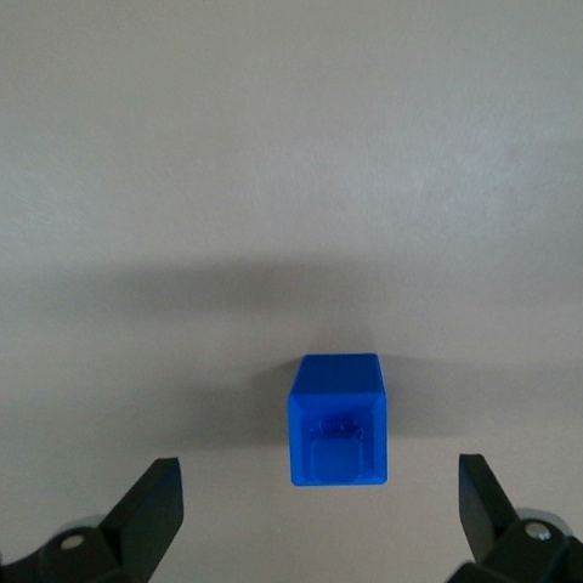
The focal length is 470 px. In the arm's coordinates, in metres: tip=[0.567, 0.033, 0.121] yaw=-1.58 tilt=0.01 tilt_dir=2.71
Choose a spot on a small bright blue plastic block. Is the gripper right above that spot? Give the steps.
Small bright blue plastic block: at (339, 395)
Spot straight below the gripper: (335, 381)
Error right in the image ≈ 0.003 m
Error up in the image ≈ -0.003 m
Image right, in the arm's axes = (cos(yaw), sin(yaw)) = (cos(-1.58), sin(-1.58)) = (-0.009, -1.000)
Image up, in the arm's axes = (-sin(yaw), cos(yaw)) = (1.000, -0.009)
Move = error right * image right + error up * image up = 0.003 * (-0.009, -1.000) + (-0.003) * (1.000, -0.009) = (-0.003, -0.003) m
Target = tip + move = (0.567, 0.033) + (-0.003, -0.003) = (0.564, 0.030) m
Distance to move = sqrt((-0.003)^2 + (-0.003)^2) = 0.004 m
Lined up (within 0.02 m)? 0.004 < 0.02, so yes
